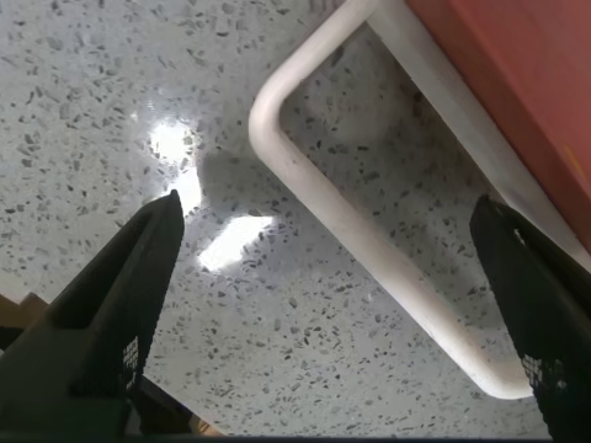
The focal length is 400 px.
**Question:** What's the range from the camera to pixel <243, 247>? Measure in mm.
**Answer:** 163 millimeters, roughly.

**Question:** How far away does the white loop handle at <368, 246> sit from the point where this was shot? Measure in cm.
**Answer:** The camera is 13.2 centimeters from the white loop handle at <368, 246>.

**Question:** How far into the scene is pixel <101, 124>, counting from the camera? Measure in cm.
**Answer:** Roughly 14.5 centimeters.

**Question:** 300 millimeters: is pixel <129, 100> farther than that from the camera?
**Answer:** No.

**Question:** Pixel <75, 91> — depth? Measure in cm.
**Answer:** Somewhere near 14.1 centimeters.

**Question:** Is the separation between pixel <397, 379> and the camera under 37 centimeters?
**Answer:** Yes.

